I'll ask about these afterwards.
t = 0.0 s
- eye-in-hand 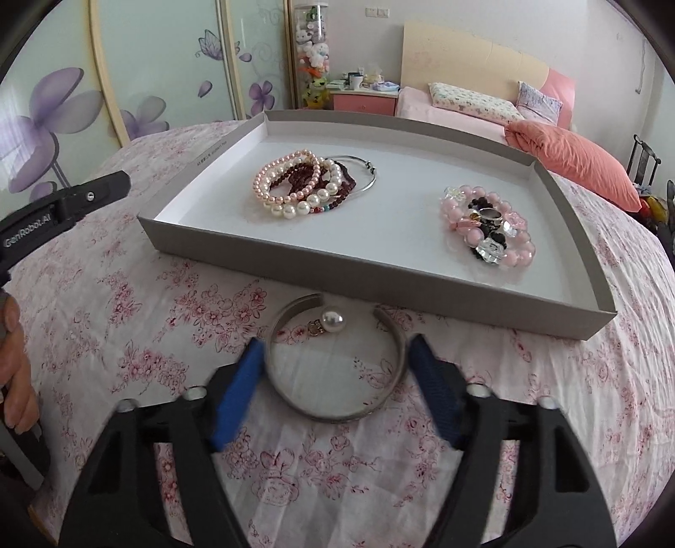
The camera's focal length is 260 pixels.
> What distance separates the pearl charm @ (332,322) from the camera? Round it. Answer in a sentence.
Relative to the camera, the pearl charm @ (332,322) sits at a depth of 5 in.
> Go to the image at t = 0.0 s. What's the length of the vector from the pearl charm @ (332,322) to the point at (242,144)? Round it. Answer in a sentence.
The vector from the pearl charm @ (332,322) to the point at (242,144) has a length of 9 in.
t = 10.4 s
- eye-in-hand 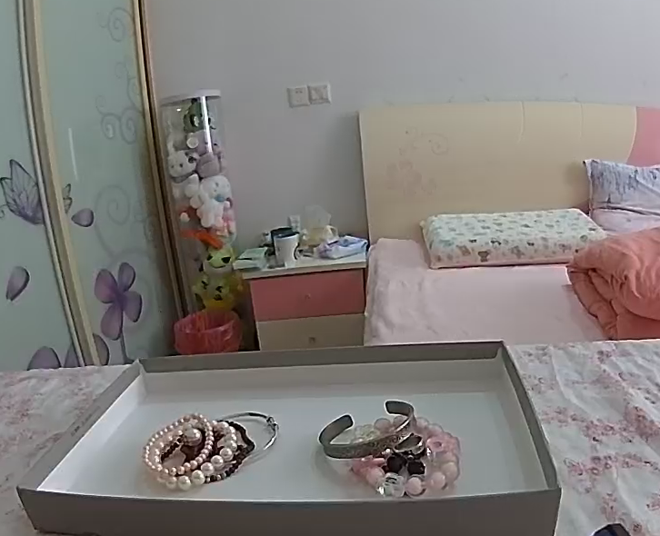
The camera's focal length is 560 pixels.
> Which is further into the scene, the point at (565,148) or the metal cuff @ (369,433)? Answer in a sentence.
Looking at the point at (565,148) and the metal cuff @ (369,433), the one further back is the point at (565,148).
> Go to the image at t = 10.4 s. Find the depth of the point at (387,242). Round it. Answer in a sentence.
Relative to the camera, the point at (387,242) sits at a depth of 90 in.
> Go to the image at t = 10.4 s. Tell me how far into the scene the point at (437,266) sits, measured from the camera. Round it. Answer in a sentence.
The point at (437,266) has a depth from the camera of 74 in.
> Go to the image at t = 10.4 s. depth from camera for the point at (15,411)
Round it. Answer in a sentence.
The point at (15,411) lies at roughly 19 in from the camera.
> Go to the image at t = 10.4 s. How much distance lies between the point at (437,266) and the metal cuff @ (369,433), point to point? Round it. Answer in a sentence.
The vector from the point at (437,266) to the metal cuff @ (369,433) has a length of 61 in.
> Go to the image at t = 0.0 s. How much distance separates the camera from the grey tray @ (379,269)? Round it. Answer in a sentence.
From the lens, the grey tray @ (379,269) is about 4 in away.
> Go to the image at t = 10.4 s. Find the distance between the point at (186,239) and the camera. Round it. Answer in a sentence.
The point at (186,239) is at a depth of 89 in.
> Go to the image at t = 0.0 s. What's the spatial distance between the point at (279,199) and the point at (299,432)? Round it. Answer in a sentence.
The 3D distance between the point at (279,199) and the point at (299,432) comes to 6 in.
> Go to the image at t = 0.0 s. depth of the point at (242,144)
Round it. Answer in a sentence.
The estimated depth of the point at (242,144) from the camera is 10 in.
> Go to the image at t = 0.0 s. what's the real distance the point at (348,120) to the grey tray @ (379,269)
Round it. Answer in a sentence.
The real-world distance between the point at (348,120) and the grey tray @ (379,269) is approximately 9 in.
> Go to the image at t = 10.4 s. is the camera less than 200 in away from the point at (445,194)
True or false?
true
